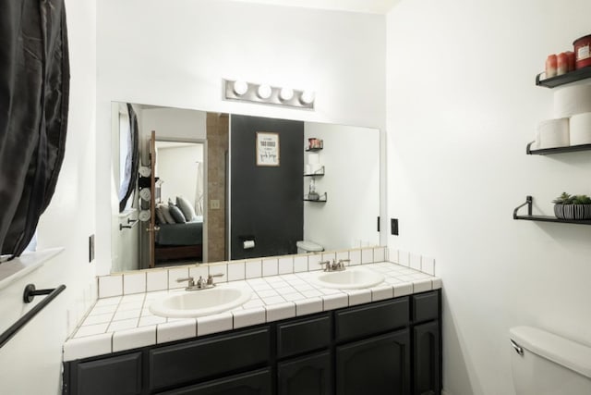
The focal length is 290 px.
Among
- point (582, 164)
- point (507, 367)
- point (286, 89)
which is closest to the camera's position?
point (582, 164)

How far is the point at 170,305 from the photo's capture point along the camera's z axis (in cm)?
147

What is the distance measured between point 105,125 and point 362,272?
1.77m

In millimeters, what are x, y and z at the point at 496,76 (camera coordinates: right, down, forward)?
(1043, -628, 1521)

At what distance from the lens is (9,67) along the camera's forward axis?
47 centimetres

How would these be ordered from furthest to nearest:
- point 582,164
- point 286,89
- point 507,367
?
point 286,89 > point 507,367 > point 582,164

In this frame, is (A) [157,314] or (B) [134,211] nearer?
(A) [157,314]

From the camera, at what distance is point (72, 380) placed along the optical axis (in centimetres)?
105

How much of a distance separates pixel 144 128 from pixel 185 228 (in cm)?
62

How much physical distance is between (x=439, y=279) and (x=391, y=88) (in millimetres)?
1400

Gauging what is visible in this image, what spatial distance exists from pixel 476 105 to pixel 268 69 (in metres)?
1.27

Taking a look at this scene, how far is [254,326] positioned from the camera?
132 centimetres

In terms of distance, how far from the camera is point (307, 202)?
2113 millimetres

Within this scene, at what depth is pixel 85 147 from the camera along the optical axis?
4.39 feet

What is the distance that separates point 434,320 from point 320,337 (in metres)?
0.81

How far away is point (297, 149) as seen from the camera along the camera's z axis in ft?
6.73

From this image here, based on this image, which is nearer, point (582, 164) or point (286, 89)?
point (582, 164)

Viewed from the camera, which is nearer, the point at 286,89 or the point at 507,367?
the point at 507,367

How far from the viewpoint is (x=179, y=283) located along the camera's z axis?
1.66 m

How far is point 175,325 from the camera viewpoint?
3.86 ft

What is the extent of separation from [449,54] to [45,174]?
2.03 metres

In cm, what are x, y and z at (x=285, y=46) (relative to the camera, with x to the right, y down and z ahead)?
(-7, -101, 197)

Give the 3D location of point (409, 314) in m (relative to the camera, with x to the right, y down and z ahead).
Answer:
(0.67, 0.68, 1.71)
